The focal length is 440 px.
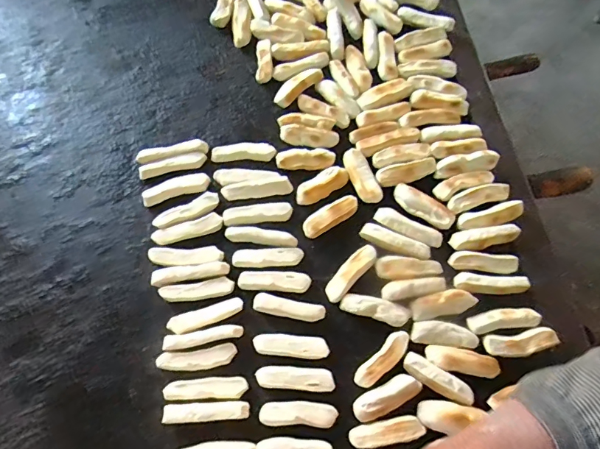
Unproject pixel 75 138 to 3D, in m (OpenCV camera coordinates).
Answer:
(-0.247, -0.095, 0.480)

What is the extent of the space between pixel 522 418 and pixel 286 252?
240 mm

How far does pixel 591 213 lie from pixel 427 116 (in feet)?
3.981

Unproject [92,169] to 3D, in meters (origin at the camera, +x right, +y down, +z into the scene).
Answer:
(-0.222, -0.059, 0.467)

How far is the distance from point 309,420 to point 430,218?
9.14 inches

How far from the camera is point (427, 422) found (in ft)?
1.259

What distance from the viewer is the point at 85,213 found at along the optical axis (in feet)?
1.472

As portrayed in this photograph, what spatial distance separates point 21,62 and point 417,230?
19.60 inches

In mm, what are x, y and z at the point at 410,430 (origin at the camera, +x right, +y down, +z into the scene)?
(96, 180, 379)

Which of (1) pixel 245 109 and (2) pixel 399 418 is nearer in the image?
(2) pixel 399 418

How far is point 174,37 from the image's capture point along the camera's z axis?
21.38 inches

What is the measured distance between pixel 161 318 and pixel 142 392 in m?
0.066

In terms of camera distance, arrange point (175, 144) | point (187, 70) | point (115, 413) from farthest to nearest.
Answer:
point (187, 70) → point (175, 144) → point (115, 413)

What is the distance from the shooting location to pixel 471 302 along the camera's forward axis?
422 millimetres

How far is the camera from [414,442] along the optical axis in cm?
37.6

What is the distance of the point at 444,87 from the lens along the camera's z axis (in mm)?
514

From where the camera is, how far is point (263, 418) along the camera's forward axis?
1.234ft

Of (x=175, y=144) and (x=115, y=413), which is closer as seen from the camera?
(x=115, y=413)

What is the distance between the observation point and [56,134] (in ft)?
1.574

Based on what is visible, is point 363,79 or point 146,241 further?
point 363,79

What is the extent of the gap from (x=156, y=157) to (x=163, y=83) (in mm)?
105

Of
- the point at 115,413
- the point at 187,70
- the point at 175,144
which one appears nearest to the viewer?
the point at 115,413

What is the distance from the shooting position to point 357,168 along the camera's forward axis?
466mm
